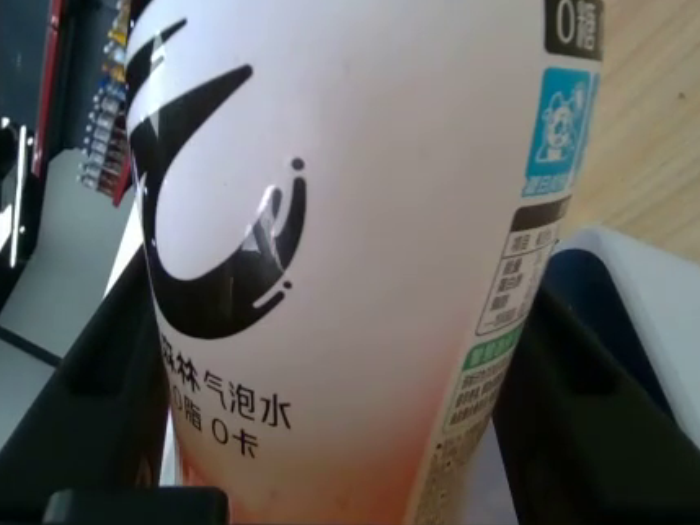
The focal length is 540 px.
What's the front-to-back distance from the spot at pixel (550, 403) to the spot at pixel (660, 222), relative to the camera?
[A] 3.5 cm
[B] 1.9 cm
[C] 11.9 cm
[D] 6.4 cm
[C] 11.9 cm
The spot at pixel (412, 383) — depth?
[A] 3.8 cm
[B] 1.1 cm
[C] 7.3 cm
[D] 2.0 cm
[C] 7.3 cm
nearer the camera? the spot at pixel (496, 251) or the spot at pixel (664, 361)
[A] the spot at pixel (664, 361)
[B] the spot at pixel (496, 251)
[B] the spot at pixel (496, 251)
